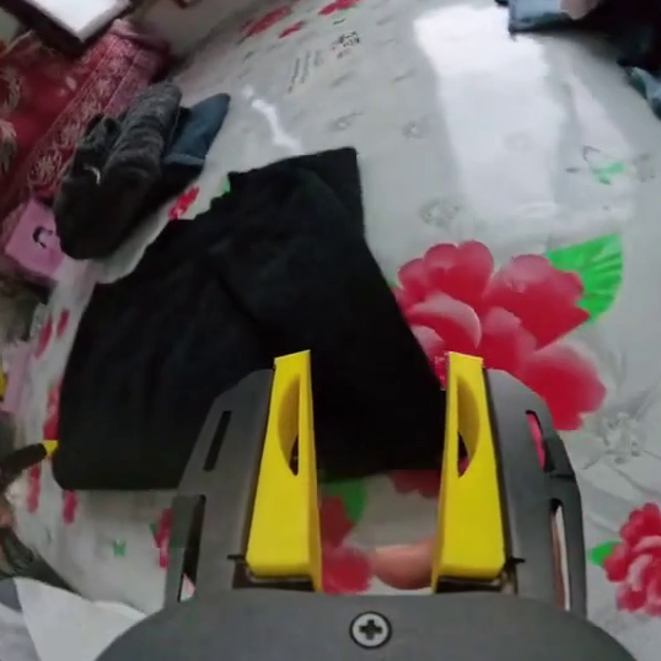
| the spot at pixel (208,105) depth value | 654 mm |
| dist the spot at pixel (359,538) to the spot at pixel (419,283) | 209 mm |
| camera depth of the spot at pixel (539,370) | 206 mm |
| the spot at pixel (340,84) depth (from camera) | 486 mm |
| the spot at pixel (359,538) vs the spot at pixel (141,215) closest | the spot at pixel (359,538) |
| depth of the spot at pixel (618,582) | 126 mm |
| depth reading for the spot at pixel (419,283) | 279 mm |
